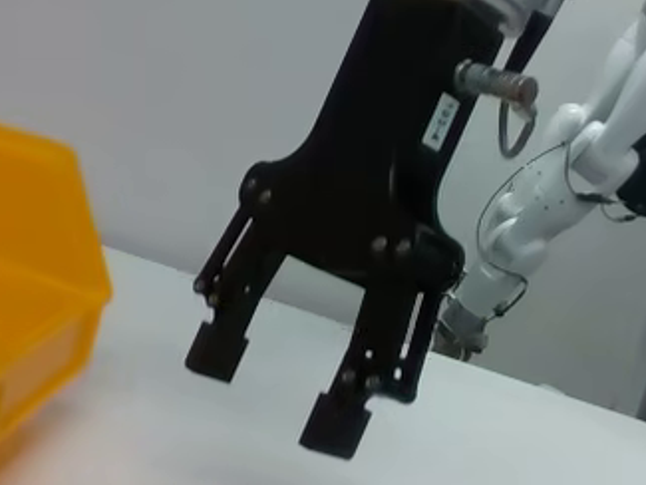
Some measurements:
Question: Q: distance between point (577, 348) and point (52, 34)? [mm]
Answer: 2094mm

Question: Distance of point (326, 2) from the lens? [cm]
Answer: 82.5cm

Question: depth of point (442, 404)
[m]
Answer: 0.732m

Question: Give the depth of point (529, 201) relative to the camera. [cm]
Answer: 200.1cm

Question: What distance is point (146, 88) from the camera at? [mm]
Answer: 847mm

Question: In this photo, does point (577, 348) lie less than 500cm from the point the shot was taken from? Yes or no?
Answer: yes

